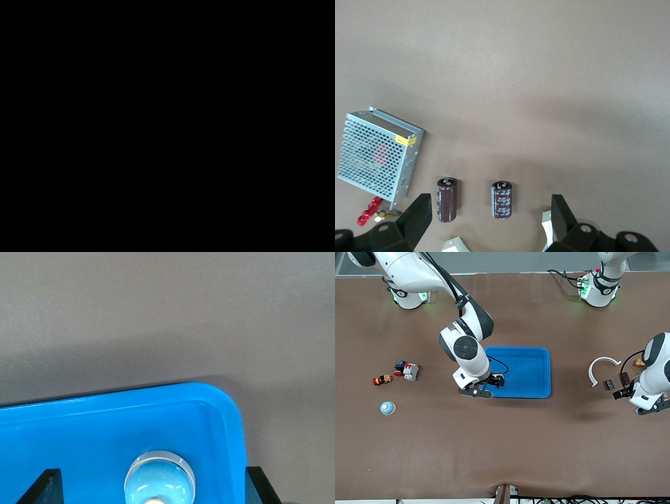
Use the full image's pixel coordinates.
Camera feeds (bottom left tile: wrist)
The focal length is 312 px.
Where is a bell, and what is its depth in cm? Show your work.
Location: (159, 490)
Edge pixels: (123, 490), (195, 490)
Size in the image = 195 - 123 = 72 px
Real size ≈ 6.1 cm
Depth = focal length · real size / size in the image = 312 · 6.1 / 72 = 26.4 cm
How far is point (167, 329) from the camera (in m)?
0.268
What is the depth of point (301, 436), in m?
0.271
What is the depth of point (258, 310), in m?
0.259
